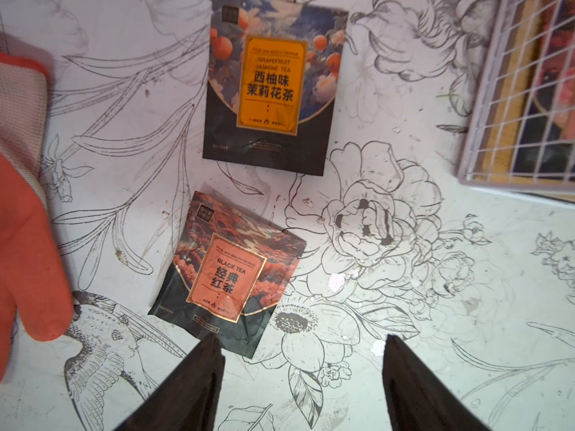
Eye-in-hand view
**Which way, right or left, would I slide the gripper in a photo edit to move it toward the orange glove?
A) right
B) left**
B)

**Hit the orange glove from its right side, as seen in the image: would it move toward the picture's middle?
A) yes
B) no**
B)

